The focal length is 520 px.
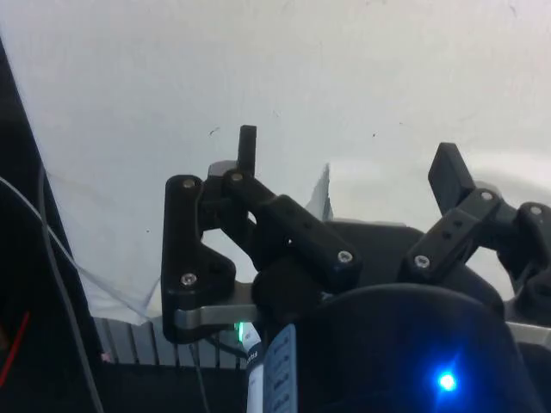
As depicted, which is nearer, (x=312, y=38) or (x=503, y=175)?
(x=312, y=38)

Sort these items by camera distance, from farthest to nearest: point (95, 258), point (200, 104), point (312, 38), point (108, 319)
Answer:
point (108, 319) > point (95, 258) > point (200, 104) > point (312, 38)

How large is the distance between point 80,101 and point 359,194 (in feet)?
1.22

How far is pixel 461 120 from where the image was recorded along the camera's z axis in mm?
623

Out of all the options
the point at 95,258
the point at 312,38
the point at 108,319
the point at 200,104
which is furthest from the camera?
the point at 108,319

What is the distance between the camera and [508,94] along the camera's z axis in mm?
598

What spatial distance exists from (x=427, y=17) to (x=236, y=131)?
25.1 cm

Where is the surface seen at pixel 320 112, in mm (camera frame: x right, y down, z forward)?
(52, -123, 623)

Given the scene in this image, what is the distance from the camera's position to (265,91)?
0.61 meters

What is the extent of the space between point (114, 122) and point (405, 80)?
0.35 meters

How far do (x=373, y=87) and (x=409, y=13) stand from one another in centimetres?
8.8

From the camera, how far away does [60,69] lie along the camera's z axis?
23.53 inches

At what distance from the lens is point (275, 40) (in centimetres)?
56.2

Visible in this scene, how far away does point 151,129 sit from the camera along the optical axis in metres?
0.65

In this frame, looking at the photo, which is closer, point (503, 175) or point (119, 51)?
point (119, 51)

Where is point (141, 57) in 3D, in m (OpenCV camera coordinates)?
(-0.150, -0.175, 0.583)

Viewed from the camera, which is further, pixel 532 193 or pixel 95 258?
pixel 95 258

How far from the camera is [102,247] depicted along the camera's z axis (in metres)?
0.81

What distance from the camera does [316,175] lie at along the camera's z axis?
69.1 cm

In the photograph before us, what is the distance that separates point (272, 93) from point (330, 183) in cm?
15.0

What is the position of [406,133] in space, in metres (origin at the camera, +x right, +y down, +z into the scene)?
(0.158, -0.099, 0.639)

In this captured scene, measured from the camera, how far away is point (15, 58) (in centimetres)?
59.1

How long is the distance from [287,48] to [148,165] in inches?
9.75
